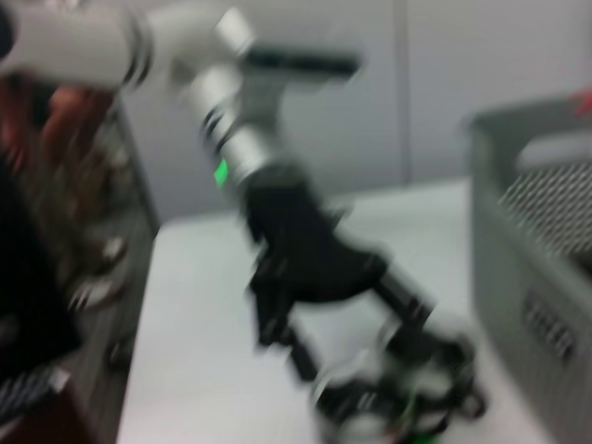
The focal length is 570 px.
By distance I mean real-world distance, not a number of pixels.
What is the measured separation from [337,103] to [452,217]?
23.8 centimetres

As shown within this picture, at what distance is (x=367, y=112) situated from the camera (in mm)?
836

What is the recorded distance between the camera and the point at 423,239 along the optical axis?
70.0cm

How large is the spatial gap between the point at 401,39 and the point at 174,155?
0.376m

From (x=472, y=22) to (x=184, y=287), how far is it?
0.511 metres

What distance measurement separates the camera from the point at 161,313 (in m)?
0.621

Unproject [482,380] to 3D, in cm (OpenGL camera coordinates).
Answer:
(15.8, -13.5, -48.7)

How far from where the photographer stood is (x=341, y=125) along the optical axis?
84.8 centimetres

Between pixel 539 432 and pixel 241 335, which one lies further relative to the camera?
pixel 241 335

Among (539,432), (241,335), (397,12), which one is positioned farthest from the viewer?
(397,12)

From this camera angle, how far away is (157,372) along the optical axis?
538 millimetres

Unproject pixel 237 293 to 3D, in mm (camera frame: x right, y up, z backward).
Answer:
(-66, -81, -640)

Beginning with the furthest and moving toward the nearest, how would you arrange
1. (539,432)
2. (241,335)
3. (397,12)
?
(397,12), (241,335), (539,432)

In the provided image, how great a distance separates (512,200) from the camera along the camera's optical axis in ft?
1.713

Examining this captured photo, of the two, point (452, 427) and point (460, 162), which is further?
point (460, 162)

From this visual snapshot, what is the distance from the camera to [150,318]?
61.5cm

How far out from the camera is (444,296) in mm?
592

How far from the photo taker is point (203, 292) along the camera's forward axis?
0.651 metres

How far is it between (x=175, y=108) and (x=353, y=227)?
0.324 meters

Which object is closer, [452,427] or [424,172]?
[452,427]

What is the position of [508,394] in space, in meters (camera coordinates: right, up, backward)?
(0.175, -0.142, -0.471)

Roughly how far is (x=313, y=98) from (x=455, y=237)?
0.293 m

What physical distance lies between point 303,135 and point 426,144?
185mm
